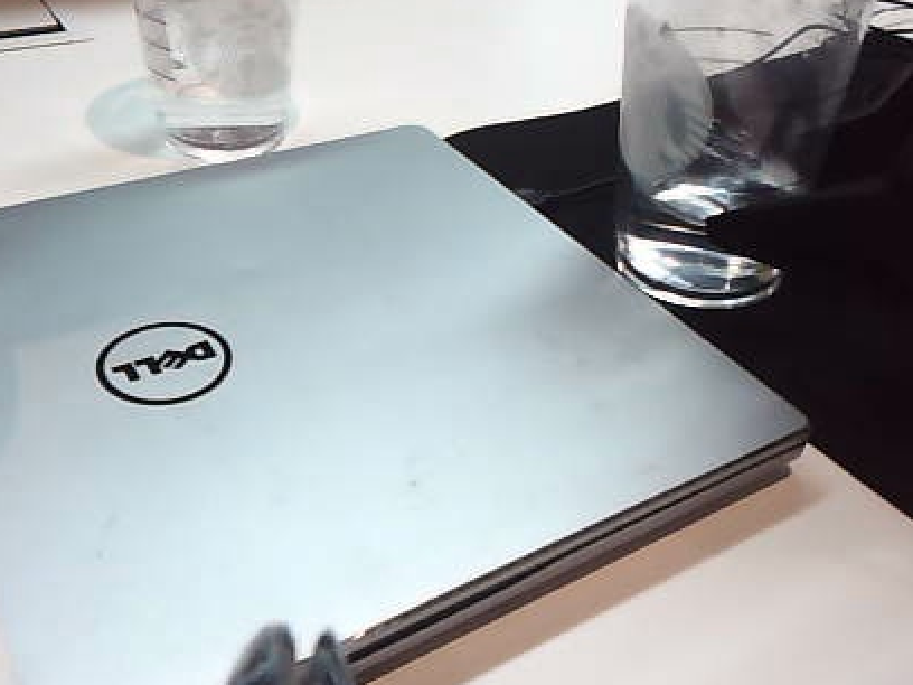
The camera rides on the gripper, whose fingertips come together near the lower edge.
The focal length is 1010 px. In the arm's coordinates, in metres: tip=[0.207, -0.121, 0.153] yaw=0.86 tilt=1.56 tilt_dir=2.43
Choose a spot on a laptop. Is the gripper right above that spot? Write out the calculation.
Laptop: at (182, 439)
Going straight down, the gripper lands: below the picture
Gap right in the picture ≈ -0.053 m
Gap up in the picture ≈ 0.163 m
Picture right, in the arm's axes = (cos(yaw), sin(yaw)) = (cos(0.86), sin(0.86)) = (0.652, 0.758)
Picture up, in the arm's axes = (-sin(yaw), cos(yaw)) = (-0.758, 0.652)
Move = gap right × picture right + gap up × picture up = -0.053 × (0.652, 0.758) + 0.163 × (-0.758, 0.652) = (-0.158, 0.066) m
New position = tip + move = (0.207, -0.121) + (-0.158, 0.066) = (0.049, -0.055) m
Distance to move = √((-0.158)² + 0.066²) = 0.171 m
Lined up (within 0.02 m)? 0.171 ≥ 0.02, so no
